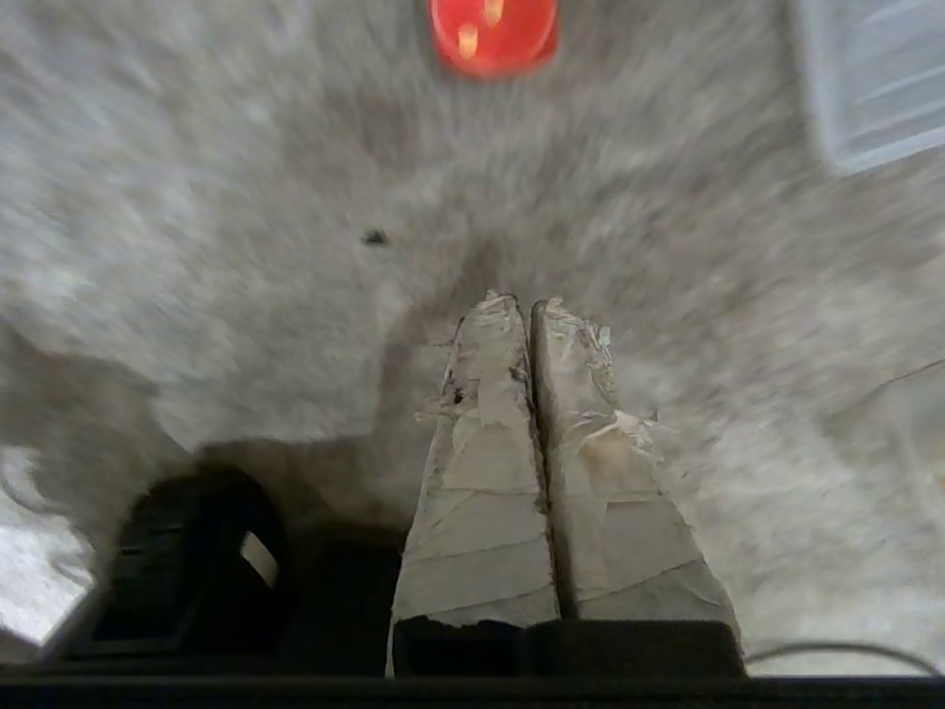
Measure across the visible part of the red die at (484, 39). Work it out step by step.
Actual size: about 4.8 cm
Edge pixels: (434, 39), (557, 39)
Size in the image = 557 - 434 = 123 px
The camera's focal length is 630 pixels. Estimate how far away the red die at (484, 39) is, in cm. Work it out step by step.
Depth = focal length * actual size / size in the image = 630 * 4.8 / 123 = 24.6 cm
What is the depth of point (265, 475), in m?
0.508
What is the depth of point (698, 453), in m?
0.445
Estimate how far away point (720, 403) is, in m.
0.413
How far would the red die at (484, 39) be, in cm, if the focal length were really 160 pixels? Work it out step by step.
Depth = focal length * actual size / size in the image = 160 * 4.8 / 123 = 6.2 cm
